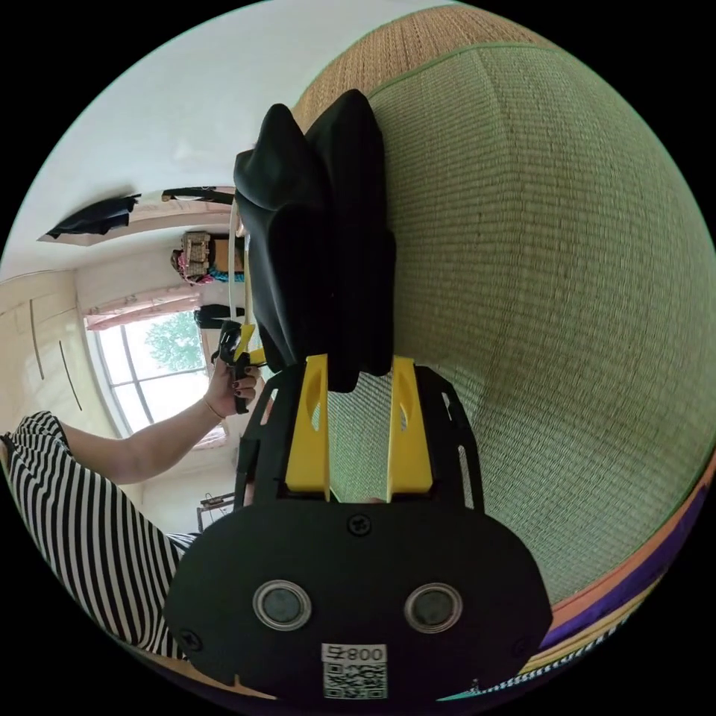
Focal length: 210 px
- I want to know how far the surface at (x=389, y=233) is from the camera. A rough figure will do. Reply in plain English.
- Somewhere near 0.2 m.
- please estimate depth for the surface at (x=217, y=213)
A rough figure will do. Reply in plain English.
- I'd estimate 1.7 m.
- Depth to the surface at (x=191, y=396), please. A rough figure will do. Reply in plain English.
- About 3.6 m from the camera.
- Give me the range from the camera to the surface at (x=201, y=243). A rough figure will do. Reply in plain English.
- I'd estimate 1.9 m.
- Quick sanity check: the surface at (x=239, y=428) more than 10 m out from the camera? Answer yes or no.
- No.
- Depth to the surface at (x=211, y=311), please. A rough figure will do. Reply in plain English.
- Maybe 2.9 m.
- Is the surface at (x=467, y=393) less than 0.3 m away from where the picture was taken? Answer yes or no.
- Yes.
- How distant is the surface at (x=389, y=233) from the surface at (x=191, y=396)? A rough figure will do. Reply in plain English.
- I get 5.0 m.
